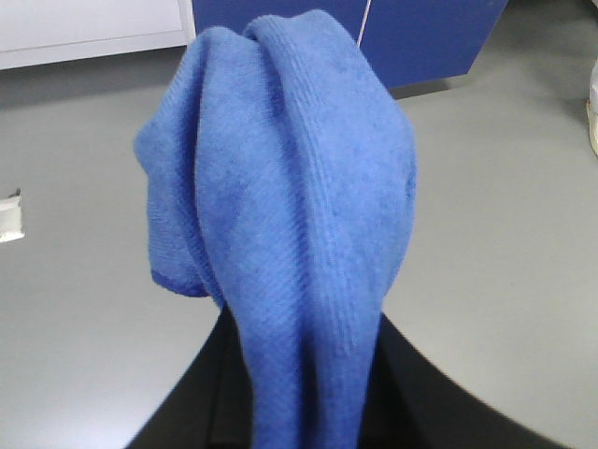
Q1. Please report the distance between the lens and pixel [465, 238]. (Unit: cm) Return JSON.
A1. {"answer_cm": 124.8}

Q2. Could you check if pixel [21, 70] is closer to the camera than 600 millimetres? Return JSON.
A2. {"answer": false}

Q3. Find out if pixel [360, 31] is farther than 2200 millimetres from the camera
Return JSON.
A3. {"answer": false}

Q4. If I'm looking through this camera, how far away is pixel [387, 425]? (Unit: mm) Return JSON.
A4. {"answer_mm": 82}

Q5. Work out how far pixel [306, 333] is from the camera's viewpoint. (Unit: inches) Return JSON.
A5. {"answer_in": 3.5}

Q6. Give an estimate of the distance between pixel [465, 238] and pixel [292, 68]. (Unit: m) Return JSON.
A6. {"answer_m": 1.231}

